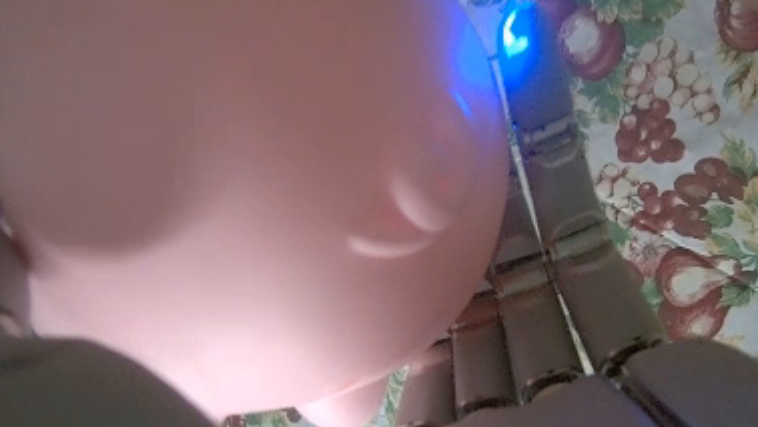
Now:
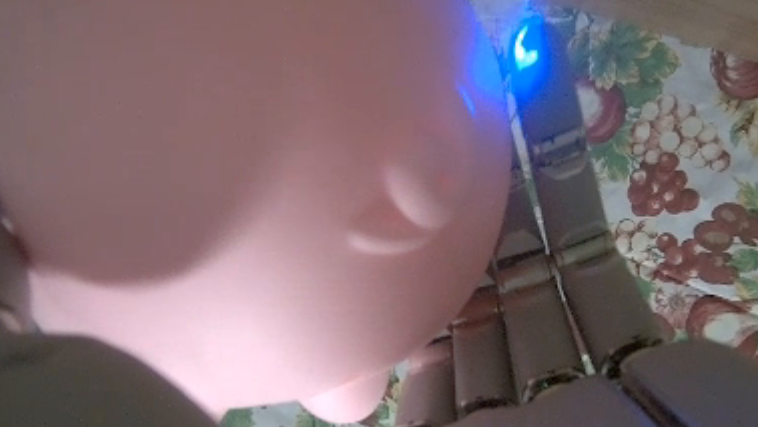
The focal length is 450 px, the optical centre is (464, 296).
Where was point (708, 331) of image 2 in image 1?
[675, 283]
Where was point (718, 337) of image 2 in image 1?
[683, 289]
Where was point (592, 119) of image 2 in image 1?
[589, 55]
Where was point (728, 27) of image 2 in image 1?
out of view
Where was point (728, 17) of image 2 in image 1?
out of view
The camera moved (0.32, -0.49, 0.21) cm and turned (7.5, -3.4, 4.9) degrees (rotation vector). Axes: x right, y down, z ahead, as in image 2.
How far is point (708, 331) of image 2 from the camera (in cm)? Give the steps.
In image 1: (675, 283)
Lens distortion: small
Corrected for the turn = (675, 283) rotated by (-7.5, 3.4, -4.9) degrees = (710, 323)
Parallax in y = 323 − 331 = -8 px, too small to triangulate
Depth ≈ 42.1 cm
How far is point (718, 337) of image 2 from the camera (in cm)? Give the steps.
In image 1: (683, 289)
Lens distortion: small
Corrected for the turn = (683, 289) rotated by (-7.5, 3.4, -4.9) degrees = (719, 328)
Parallax in y = 328 − 337 = -9 px, too small to triangulate
Depth ≈ 41.8 cm
